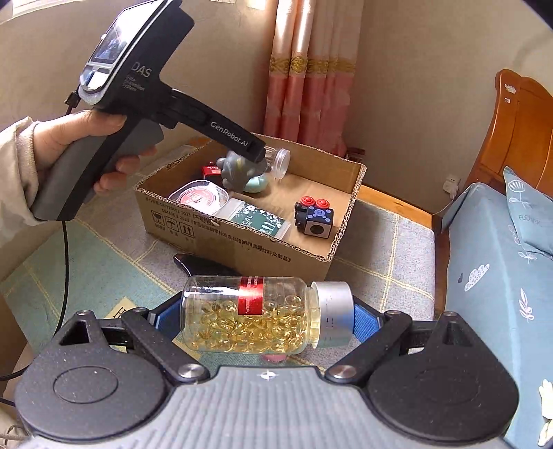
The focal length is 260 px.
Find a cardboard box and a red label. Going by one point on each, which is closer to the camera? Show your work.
Cardboard box: pixel (317, 173), depth ≈ 44.8 cm
Red label: pixel (250, 296), depth ≈ 11.5 cm
Compare the depths: 11.5 < 44.8
Closer: red label
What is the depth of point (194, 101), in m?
0.154
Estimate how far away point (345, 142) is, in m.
1.345
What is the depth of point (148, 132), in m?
0.180
